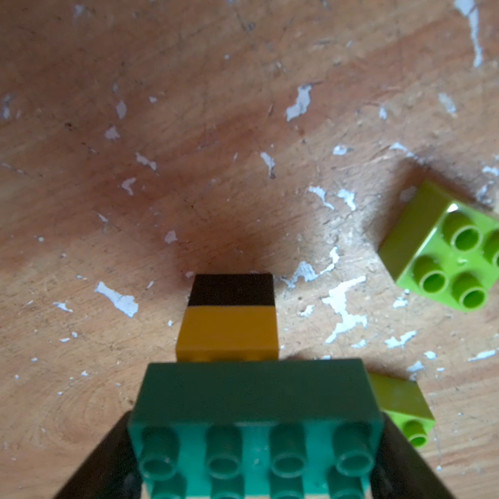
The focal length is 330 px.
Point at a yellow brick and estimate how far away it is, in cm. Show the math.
Pixel: (228, 336)
Edges: (179, 333), (277, 333)
Size in pixels = 277 - 179 = 98 px
Actual size ≈ 3.2 cm
Distance from the camera = focal length * actual size / size in pixels = 330 * 3.2 / 98 = 10.8 cm
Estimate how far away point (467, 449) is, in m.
0.19
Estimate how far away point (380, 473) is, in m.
0.08
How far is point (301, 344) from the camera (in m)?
0.15
